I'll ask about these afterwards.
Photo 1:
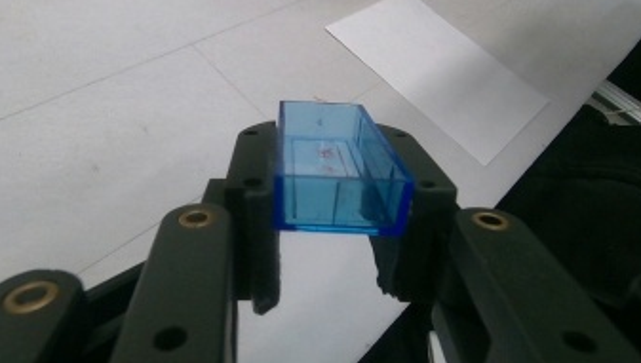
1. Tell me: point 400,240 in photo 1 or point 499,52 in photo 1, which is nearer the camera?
Looks like point 400,240 in photo 1.
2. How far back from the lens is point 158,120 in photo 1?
The camera is 21.9 cm from point 158,120 in photo 1.
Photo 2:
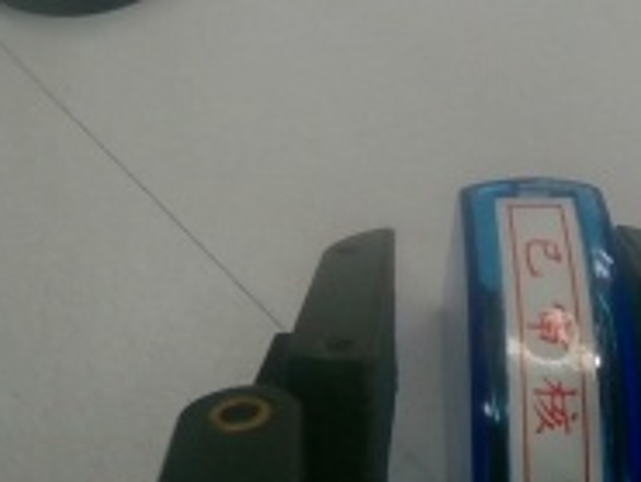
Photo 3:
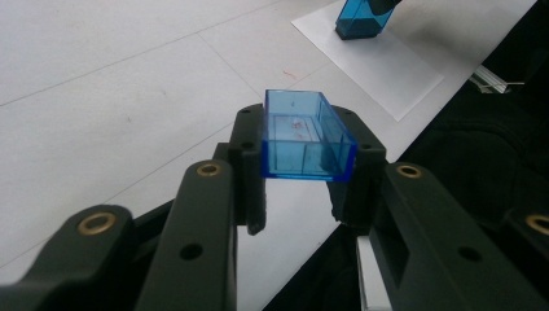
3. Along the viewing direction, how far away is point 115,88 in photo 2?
The depth is 18.0 cm.
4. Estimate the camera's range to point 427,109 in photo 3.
Estimated at 28.3 cm.
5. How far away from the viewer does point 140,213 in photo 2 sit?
About 16.6 cm from the camera.
